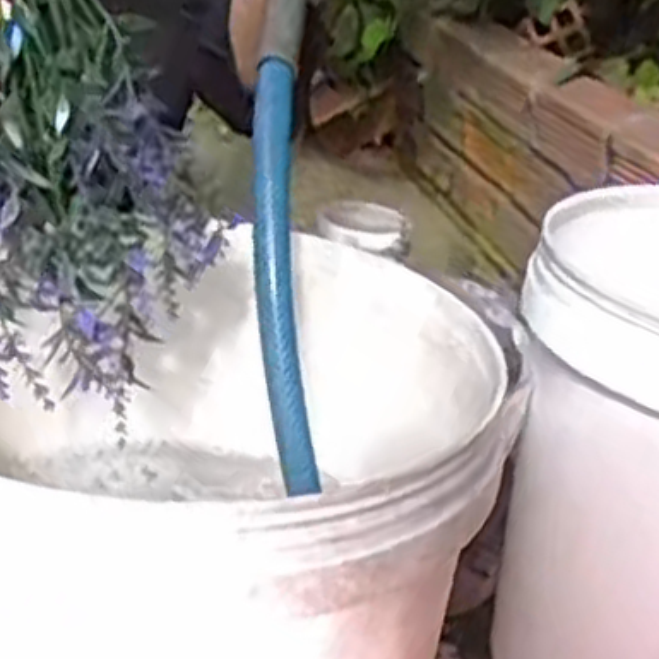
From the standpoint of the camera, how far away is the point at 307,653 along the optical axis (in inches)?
18.06

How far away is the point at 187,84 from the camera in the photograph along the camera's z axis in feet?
2.949

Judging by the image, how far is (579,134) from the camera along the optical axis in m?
1.249

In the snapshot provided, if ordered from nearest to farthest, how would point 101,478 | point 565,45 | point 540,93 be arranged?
point 101,478 < point 540,93 < point 565,45

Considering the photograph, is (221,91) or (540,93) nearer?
(221,91)

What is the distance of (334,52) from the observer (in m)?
1.958

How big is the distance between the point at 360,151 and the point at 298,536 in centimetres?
169.3

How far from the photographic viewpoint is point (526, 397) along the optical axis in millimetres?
753

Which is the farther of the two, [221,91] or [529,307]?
[221,91]

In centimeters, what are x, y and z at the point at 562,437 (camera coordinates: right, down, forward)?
(14.7, 6.8, 71.6)

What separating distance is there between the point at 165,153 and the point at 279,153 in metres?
0.069

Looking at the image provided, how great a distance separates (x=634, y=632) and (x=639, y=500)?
0.332ft

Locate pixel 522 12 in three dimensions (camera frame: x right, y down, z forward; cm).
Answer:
(26.0, -42.0, 156.4)

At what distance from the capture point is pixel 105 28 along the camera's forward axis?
47.6 centimetres

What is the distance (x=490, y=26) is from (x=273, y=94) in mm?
1086

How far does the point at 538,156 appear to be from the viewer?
138.1 cm

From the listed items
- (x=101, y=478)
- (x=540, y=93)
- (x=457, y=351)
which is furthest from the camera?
(x=540, y=93)

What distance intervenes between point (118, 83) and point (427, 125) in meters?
1.382

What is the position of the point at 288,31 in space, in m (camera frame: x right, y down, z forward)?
(-0.022, -0.170, 0.687)

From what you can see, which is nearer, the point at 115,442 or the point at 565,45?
the point at 115,442

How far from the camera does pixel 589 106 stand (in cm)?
123.9

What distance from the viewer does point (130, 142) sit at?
1.593 feet

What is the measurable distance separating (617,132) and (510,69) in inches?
12.63
